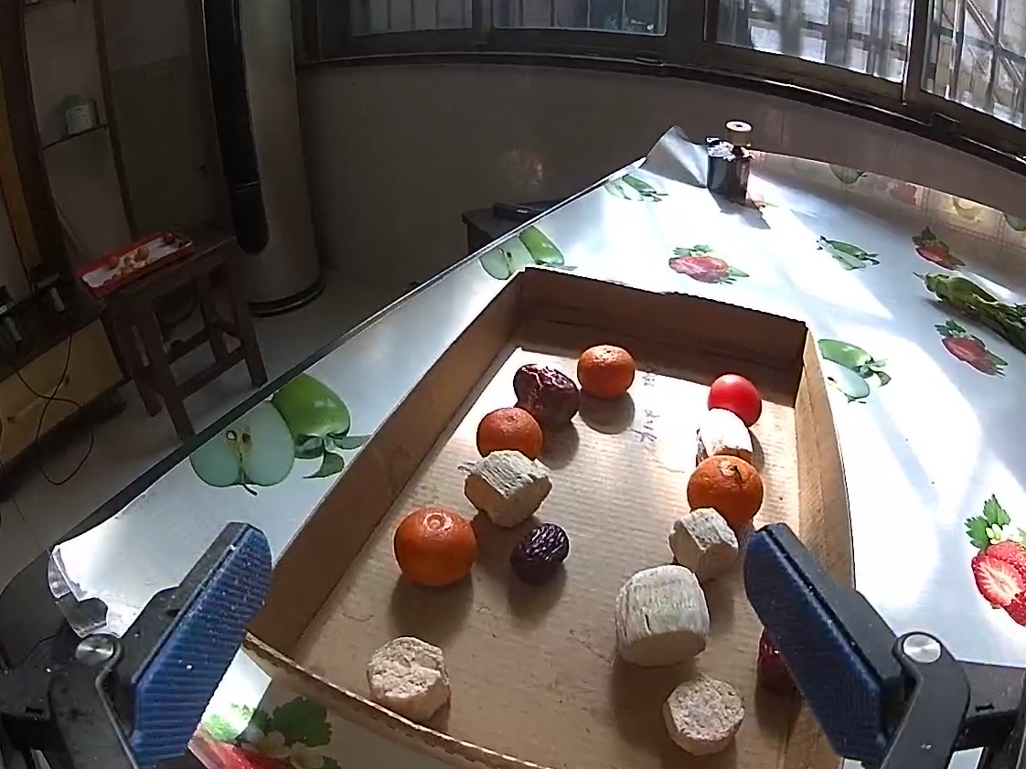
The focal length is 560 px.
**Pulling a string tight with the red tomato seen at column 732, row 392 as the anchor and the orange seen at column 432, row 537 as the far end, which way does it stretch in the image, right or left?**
Left

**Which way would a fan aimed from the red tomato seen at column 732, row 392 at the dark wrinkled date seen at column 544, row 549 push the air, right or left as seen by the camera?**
Left

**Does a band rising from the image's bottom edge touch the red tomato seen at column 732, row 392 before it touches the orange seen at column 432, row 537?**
No

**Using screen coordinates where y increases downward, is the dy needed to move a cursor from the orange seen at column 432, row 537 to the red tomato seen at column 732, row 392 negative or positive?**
Negative

